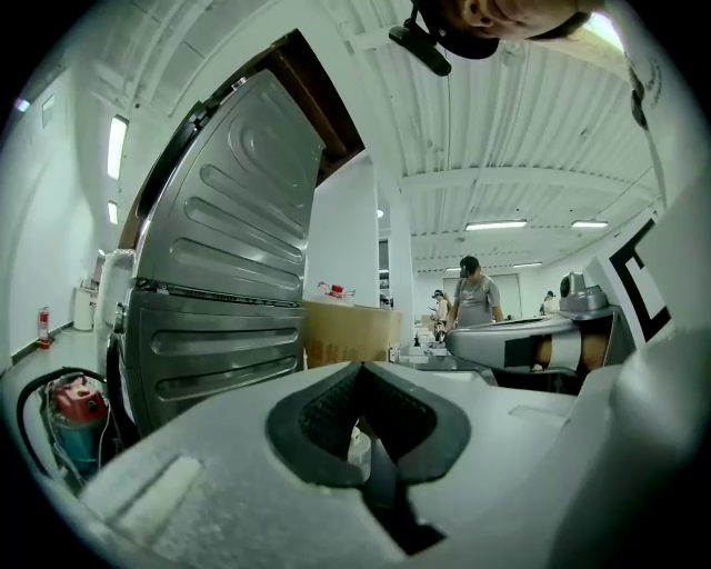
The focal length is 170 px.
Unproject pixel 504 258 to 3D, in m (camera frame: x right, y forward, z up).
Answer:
(4.507, 4.143, 0.741)

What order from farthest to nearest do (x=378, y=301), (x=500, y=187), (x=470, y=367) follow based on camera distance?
(x=500, y=187) → (x=378, y=301) → (x=470, y=367)

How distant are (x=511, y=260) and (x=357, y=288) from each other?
5496 mm

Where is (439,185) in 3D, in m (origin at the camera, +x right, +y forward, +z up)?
(1.042, 1.841, 1.246)

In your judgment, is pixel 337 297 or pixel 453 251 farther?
pixel 453 251

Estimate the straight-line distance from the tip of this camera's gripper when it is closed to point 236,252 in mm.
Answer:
397

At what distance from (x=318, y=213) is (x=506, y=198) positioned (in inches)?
115.58

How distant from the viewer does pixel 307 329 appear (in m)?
0.798

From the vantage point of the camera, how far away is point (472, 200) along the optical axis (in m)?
2.118

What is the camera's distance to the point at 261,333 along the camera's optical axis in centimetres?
40.4

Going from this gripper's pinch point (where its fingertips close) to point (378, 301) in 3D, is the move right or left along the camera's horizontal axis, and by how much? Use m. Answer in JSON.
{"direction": "right", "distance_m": 0.154}

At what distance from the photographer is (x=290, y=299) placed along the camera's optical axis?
1.695ft

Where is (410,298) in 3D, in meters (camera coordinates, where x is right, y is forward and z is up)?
(0.649, 2.000, -0.195)

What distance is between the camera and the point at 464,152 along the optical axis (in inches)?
57.01

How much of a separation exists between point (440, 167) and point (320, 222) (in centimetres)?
165.6

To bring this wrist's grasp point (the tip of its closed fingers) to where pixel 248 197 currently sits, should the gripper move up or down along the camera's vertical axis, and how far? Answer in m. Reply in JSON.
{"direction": "up", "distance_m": 0.276}

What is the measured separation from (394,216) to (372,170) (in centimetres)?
86.2

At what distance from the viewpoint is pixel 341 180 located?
5.242 ft

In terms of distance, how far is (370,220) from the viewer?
1.411m

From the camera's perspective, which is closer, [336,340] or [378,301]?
[336,340]

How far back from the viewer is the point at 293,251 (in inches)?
21.10

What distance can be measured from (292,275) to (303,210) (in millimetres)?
251

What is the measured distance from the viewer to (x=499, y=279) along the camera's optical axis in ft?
14.782

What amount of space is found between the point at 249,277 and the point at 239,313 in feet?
0.309

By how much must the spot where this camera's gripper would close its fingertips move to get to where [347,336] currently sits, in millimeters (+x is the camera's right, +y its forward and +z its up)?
(-54, 612, -185)

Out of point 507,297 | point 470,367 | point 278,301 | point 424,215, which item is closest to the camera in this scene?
point 278,301

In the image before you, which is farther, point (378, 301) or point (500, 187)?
point (500, 187)
